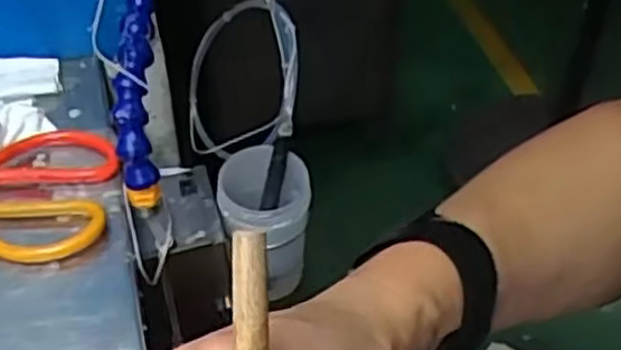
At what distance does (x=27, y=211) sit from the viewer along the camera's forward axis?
57.9 centimetres

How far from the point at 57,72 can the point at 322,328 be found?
514 millimetres

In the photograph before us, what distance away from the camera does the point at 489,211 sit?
0.367 meters

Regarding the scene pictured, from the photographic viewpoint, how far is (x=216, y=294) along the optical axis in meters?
0.690

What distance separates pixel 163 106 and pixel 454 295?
52.5 cm

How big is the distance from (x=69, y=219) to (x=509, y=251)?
336 mm

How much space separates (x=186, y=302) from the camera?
0.692 metres

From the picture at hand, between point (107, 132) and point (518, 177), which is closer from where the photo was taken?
point (518, 177)

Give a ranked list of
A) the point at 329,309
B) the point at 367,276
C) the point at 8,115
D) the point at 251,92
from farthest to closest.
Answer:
1. the point at 251,92
2. the point at 8,115
3. the point at 367,276
4. the point at 329,309

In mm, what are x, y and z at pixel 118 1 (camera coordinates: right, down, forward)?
(-162, -146, 697)

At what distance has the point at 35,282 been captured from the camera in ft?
1.759

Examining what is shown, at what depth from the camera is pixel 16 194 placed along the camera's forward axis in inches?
23.28

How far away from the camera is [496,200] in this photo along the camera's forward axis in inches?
14.91

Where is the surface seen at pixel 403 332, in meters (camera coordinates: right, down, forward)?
(0.034, 0.057, 0.298)

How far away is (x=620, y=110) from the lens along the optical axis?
429 millimetres

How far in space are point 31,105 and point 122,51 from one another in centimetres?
13.9

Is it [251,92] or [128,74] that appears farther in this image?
[251,92]

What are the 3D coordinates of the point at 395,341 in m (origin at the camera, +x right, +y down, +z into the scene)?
(0.030, 0.059, 0.292)

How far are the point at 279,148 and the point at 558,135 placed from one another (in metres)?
0.296

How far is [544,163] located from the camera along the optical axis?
1.324ft

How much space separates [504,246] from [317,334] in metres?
0.118

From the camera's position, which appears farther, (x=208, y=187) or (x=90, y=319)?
(x=208, y=187)

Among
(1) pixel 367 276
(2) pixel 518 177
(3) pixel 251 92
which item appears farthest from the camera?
(3) pixel 251 92
